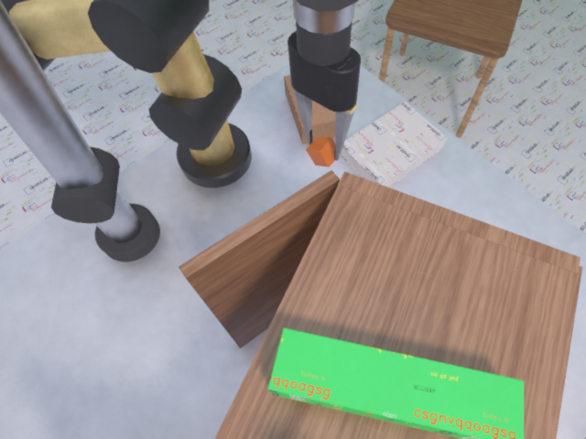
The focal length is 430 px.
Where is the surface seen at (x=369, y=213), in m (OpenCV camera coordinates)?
(0.076, -0.006, 0.424)

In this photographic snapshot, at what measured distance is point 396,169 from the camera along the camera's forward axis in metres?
0.797

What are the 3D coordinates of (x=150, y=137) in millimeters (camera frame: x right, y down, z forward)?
(-601, -348, 1891)

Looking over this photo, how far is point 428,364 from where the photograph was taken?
0.317 metres

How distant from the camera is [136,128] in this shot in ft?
6.288

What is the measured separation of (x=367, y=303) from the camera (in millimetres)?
382

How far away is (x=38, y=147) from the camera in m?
0.518

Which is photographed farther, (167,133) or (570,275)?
(167,133)

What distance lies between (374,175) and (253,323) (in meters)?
0.351

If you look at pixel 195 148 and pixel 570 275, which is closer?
pixel 570 275

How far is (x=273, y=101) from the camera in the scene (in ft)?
3.043

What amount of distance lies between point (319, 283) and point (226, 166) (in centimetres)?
47.1

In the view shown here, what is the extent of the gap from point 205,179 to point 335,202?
1.406ft

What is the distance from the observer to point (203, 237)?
78.6cm

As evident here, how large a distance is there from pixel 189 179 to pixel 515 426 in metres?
0.679

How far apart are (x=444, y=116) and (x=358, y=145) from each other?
1.234 m

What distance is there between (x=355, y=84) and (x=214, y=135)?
31.7cm

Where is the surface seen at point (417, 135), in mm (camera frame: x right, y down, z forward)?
(245, -164, 831)

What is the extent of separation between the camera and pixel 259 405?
1.143 ft

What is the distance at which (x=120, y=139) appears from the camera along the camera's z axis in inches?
74.49

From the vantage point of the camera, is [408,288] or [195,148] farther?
[195,148]
